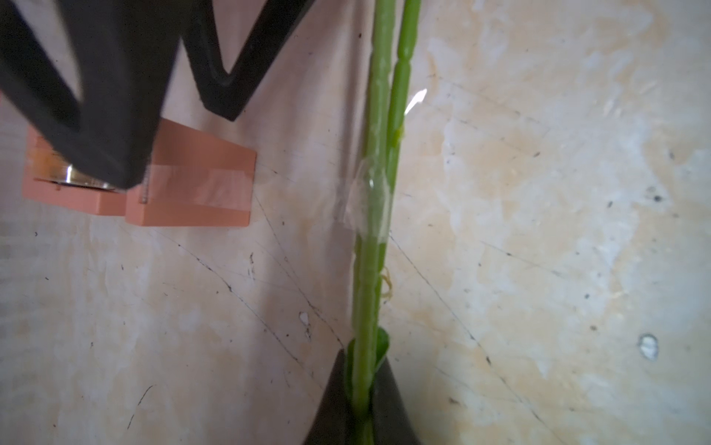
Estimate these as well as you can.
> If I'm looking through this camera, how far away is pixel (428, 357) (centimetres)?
I'd estimate 11.3 centimetres.
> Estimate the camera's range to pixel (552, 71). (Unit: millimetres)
It's about 98 millimetres away.
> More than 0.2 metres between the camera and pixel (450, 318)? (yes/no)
No.
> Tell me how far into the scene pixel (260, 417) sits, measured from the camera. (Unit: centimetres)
Roughly 14.6 centimetres.
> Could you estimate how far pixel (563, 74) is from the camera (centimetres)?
It's about 9.7 centimetres away.
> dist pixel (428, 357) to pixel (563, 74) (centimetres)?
Roughly 12.2 centimetres.
